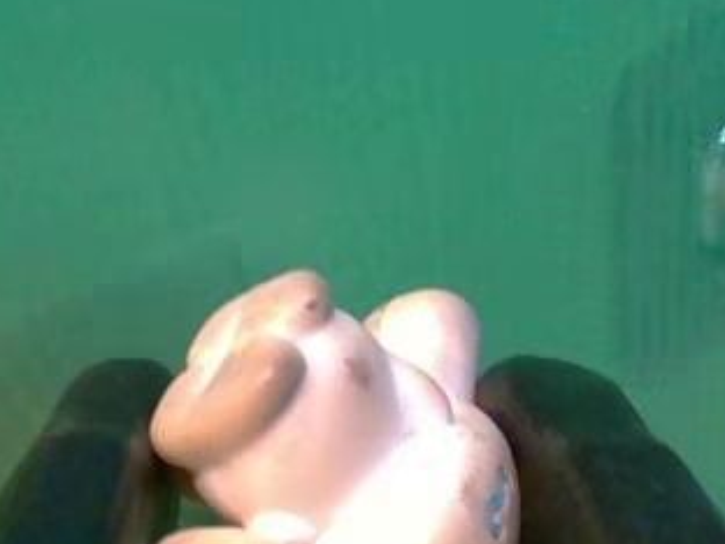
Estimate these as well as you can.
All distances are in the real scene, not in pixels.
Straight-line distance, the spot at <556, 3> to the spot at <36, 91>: 5.9 centimetres.
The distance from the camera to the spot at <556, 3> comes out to 11.2 centimetres.
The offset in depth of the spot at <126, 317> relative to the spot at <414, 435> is 2.7 centimetres.
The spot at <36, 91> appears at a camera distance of 9.7 centimetres.
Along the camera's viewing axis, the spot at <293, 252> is 11.2 centimetres out.
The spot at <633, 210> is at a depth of 12.6 centimetres.
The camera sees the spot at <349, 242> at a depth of 11.4 centimetres.
